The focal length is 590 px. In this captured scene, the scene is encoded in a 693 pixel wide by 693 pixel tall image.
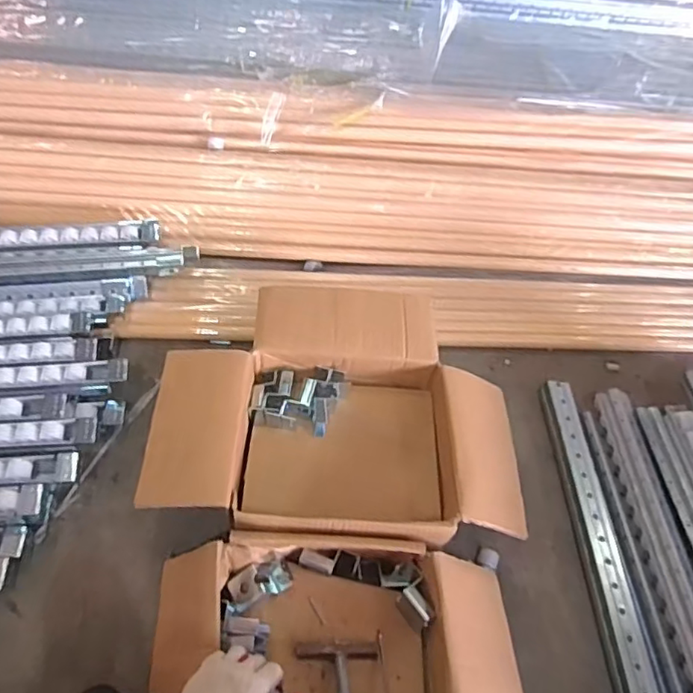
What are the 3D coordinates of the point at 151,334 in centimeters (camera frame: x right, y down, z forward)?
(-36.2, -2.0, 107.4)

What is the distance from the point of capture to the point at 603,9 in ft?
5.648

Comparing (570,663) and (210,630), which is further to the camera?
(570,663)

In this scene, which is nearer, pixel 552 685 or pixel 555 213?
pixel 552 685

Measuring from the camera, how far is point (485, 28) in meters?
1.598

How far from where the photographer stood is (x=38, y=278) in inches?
40.04

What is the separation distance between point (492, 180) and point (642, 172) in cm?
35.3

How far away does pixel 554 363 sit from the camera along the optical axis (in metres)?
1.160

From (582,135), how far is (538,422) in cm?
68.6

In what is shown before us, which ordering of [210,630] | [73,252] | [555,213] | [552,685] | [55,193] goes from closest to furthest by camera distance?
[210,630] → [552,685] → [73,252] → [55,193] → [555,213]

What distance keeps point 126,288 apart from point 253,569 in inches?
22.14

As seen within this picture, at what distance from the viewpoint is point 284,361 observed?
95.4 cm

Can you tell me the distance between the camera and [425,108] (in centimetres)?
129.6

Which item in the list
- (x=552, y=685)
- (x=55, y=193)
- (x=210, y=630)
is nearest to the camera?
(x=210, y=630)

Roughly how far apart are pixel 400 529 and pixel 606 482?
0.381 meters

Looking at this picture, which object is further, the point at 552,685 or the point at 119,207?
the point at 119,207

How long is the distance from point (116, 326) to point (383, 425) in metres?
0.504

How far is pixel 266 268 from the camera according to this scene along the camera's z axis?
1180 mm

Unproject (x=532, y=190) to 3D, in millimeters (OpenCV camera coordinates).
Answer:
(385, -323, 1293)

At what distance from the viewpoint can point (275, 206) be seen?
1.237m

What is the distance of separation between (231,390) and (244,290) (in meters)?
0.345

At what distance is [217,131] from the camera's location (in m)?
1.257

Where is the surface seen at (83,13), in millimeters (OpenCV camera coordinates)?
(-636, -791, 1427)
